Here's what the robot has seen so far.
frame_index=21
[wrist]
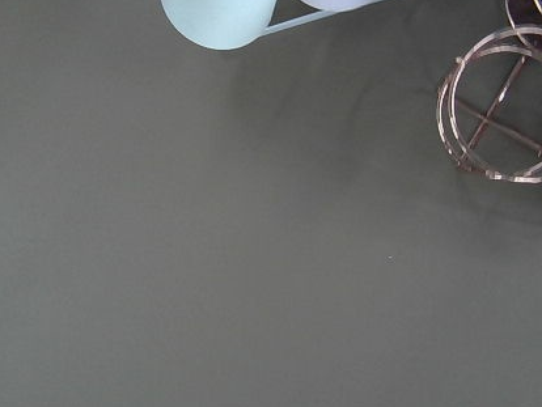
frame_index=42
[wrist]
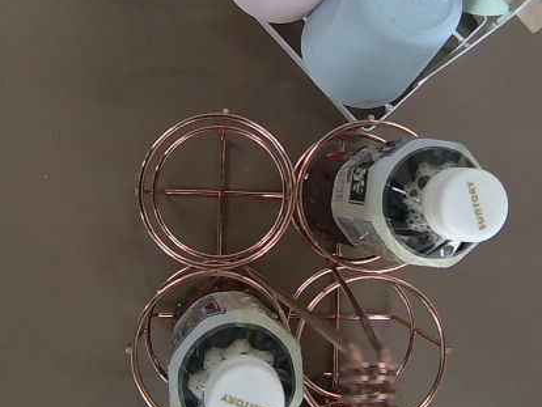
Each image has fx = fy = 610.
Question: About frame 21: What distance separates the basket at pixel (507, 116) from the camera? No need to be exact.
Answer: 16 inches.

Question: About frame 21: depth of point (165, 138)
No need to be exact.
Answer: 18 inches.

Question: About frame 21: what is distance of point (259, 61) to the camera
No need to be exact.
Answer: 17 inches.

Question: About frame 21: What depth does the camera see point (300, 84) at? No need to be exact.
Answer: 17 inches.

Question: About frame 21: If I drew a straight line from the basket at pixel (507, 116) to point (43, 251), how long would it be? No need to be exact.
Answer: 14 inches.

